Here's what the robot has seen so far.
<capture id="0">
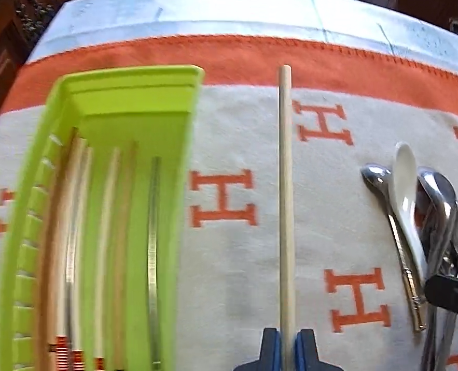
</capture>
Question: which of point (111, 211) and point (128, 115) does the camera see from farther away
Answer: point (128, 115)

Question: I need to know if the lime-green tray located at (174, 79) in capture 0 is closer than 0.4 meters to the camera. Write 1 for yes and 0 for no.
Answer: 1

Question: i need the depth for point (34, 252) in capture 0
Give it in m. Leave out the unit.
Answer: 0.195

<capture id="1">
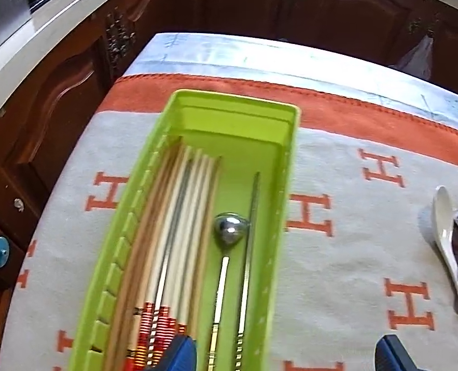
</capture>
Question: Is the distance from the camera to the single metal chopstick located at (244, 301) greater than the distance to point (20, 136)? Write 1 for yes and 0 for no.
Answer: 0

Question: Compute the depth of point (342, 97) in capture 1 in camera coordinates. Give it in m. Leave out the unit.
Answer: 0.383

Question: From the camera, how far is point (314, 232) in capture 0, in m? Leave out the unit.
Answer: 0.222

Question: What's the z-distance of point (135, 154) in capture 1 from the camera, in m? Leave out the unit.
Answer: 0.312

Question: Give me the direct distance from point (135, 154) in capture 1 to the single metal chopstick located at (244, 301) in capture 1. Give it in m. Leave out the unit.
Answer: 0.183

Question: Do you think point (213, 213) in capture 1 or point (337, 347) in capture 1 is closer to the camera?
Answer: point (337, 347) in capture 1

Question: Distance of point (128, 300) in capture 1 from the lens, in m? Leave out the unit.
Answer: 0.216

